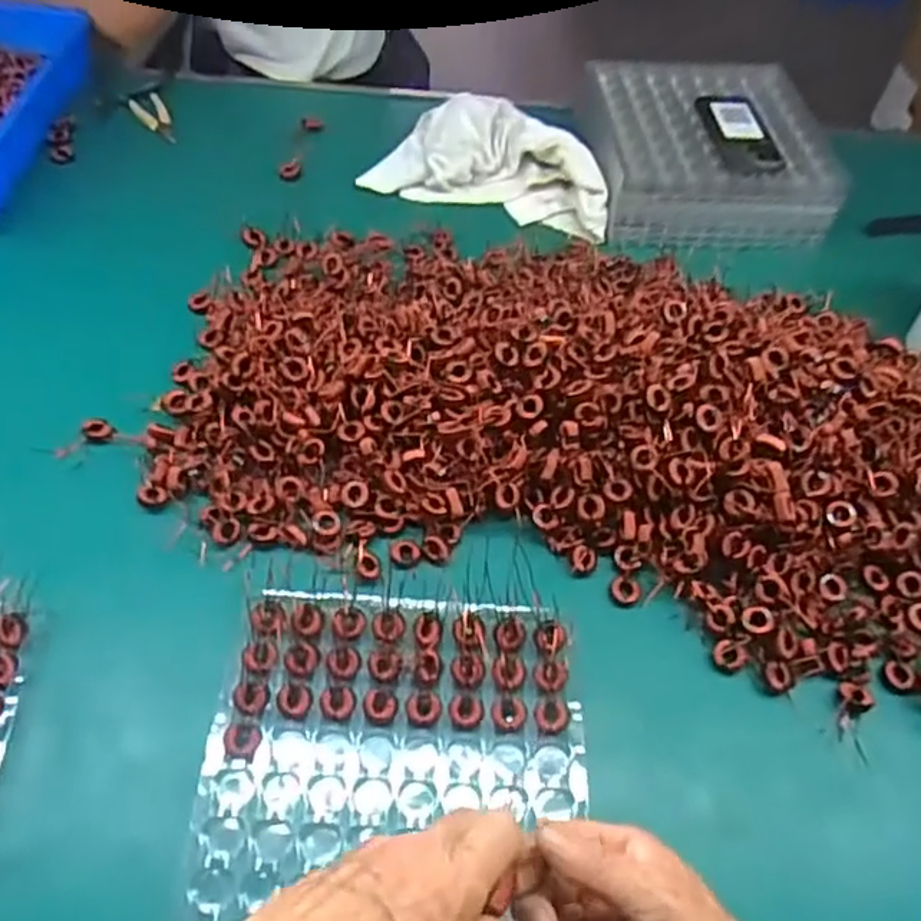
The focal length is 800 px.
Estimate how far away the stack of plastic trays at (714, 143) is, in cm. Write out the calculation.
Edges: (592, 150), (834, 151)
Physical size ≈ 32.3 cm
Size in pixels = √((834 - 592)² + (151 - 150)²) = 242 px
Depth = focal length × physical size / size in pixels = 800 × 32.3 / 242 = 106.8 cm
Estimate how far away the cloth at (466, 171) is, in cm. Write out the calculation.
Edges: (357, 178), (606, 235)
Physical size ≈ 33.4 cm
Size in pixels = √((606 - 357)² + (235 - 178)²) = 255 px
Depth = focal length × physical size / size in pixels = 800 × 33.4 / 255 = 104.8 cm
